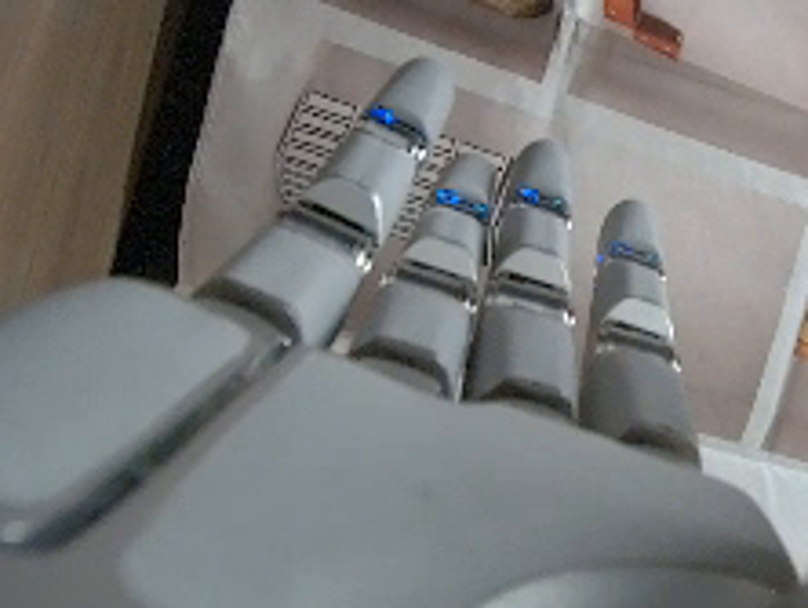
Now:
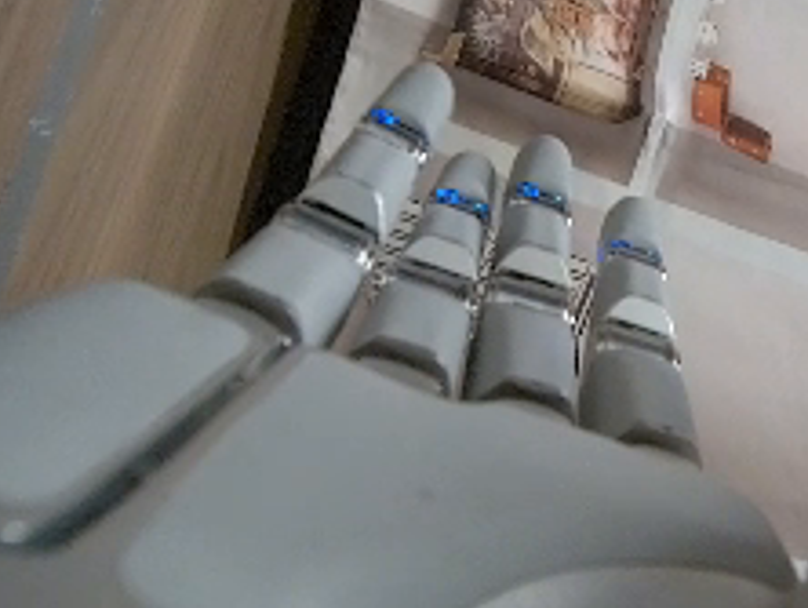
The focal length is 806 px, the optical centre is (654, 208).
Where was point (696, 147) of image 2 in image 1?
[609, 44]
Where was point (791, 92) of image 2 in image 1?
out of view
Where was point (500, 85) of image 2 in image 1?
out of view
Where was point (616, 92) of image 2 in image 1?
out of view
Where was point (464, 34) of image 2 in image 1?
out of view
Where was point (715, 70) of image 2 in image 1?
out of view
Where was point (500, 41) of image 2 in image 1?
out of view
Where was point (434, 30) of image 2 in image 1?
out of view
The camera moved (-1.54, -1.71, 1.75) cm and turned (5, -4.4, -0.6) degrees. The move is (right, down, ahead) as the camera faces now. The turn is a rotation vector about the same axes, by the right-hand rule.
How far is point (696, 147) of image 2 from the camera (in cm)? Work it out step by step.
In image 1: (609, 44)
Lens distortion: small, but non-square pixels can throw off triangulation
Depth ≈ 50.8 cm
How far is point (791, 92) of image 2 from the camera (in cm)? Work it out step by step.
In image 1: out of view, so can't triangulate
Depth ≈ 54.3 cm
